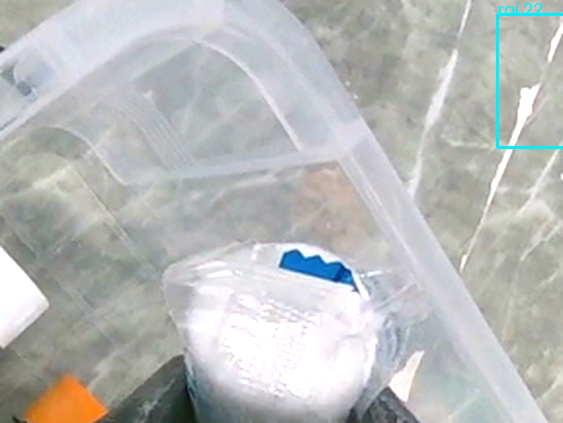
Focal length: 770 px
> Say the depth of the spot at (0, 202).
21.5 centimeters
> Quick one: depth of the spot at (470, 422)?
16.0 centimeters
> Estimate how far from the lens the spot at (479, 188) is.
29.4 centimeters
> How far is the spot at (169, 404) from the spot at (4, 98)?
5.0 centimeters
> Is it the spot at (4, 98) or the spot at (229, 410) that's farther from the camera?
The spot at (229, 410)
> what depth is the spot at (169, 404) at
11.6 centimeters
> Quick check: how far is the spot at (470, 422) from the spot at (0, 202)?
13.8 centimeters
